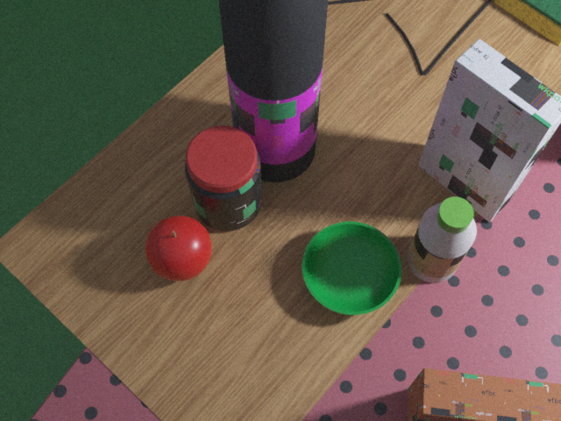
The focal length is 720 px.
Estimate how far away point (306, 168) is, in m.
0.776
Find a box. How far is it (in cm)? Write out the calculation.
Location: (489, 129)
Opposite edges: (441, 100), (532, 164)
Size in pixels = sqrt((532 - 441)**2 + (164 - 100)**2) = 111 px
True size ~ 10.0 cm
Depth = focal length * true size / size in pixels = 720 * 10.0 / 111 = 64.9 cm
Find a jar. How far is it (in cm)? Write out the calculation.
Location: (224, 177)
Opposite edges: (189, 186), (260, 169)
Size in pixels = sqrt((260 - 189)**2 + (186 - 169)**2) = 73 px
True size ~ 6.9 cm
Depth = focal length * true size / size in pixels = 720 * 6.9 / 73 = 68.1 cm
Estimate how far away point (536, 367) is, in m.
0.688
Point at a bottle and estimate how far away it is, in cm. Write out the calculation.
Location: (442, 239)
Opposite edges: (418, 227), (466, 251)
Size in pixels = sqrt((466 - 418)**2 + (251 - 227)**2) = 54 px
True size ~ 4.9 cm
Depth = focal length * true size / size in pixels = 720 * 4.9 / 54 = 65.3 cm
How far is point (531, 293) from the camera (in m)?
0.719
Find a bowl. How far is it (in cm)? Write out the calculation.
Location: (351, 267)
Opposite edges: (302, 268), (401, 268)
Size in pixels = 401 - 302 = 99 px
True size ~ 9.6 cm
Depth = focal length * true size / size in pixels = 720 * 9.6 / 99 = 69.8 cm
